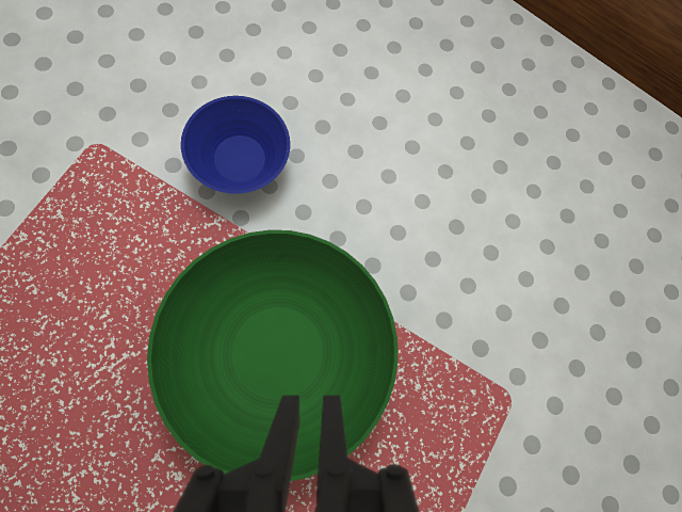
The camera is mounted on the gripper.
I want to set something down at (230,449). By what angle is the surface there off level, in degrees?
56 deg

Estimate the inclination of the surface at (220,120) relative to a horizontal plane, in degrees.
54 deg

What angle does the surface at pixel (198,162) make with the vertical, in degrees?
35 deg

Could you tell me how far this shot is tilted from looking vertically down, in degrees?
16 deg

